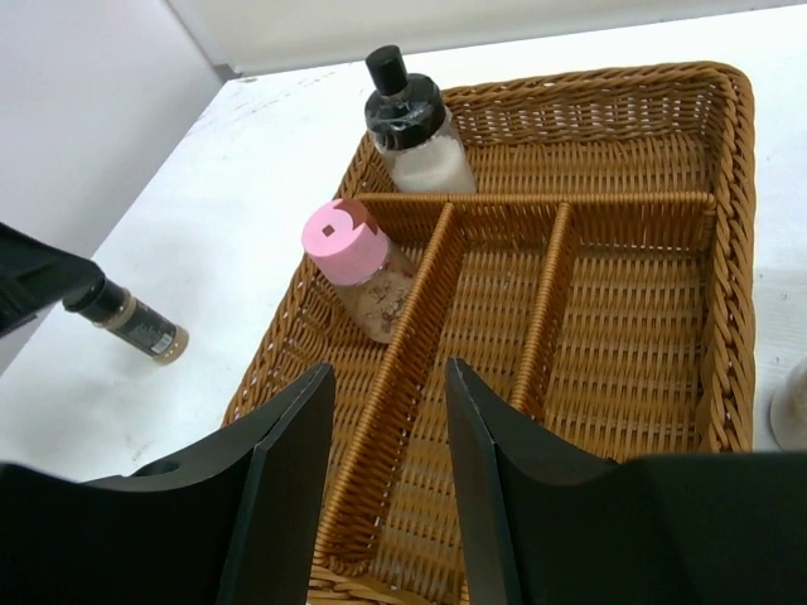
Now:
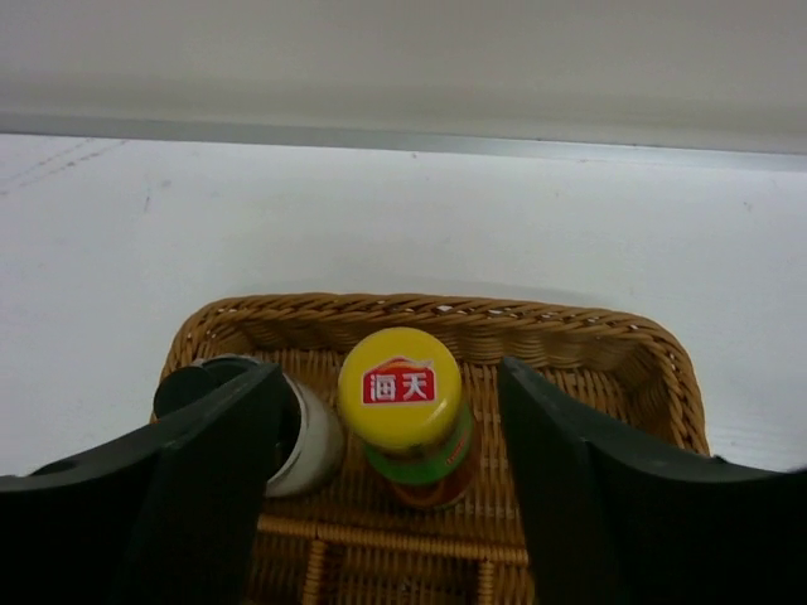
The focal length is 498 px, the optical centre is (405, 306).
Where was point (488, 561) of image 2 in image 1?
[565, 202]
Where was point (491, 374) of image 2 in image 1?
[593, 149]
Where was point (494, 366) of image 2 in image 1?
[596, 141]
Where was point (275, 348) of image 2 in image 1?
hidden
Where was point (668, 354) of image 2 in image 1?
[731, 81]
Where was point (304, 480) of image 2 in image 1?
[443, 183]
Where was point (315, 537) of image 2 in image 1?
[447, 200]
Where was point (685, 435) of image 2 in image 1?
[736, 121]
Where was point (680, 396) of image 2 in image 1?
[735, 98]
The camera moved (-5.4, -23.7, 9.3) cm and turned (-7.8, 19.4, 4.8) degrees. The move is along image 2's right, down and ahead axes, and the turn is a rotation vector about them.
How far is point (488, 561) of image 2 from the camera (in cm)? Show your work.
In image 1: (565, 202)
Lens distortion: small
Without the rotation = (565, 202) rotated by (7.8, -19.4, -4.8) degrees = (382, 129)
Disparity in y = 129 - 561 = -432 px
Pixels from centre = 129 - 306 = -177 px
Depth = (focal length * move down - pixels from centre * move ahead) / disparity = (498 * (-23.7) - (-177) * 9.3) / (-432) = (-11802.6 - (-1646.1)) / (-432) = -10156.5 / (-432) = 23.5 cm
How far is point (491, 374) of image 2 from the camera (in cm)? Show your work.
In image 1: (593, 149)
Lens distortion: small
Without the rotation = (593, 149) rotated by (7.8, -19.4, -4.8) degrees = (405, 75)
Disparity in y = 75 - 374 = -299 px
Pixels from centre = 75 - 306 = -231 px
Depth = (focal length * move down - pixels from centre * move ahead) / disparity = (498 * (-23.7) - (-231) * 9.3) / (-299) = (-11802.6 - (-2148.3)) / (-299) = -9654.3 / (-299) = 32.3 cm
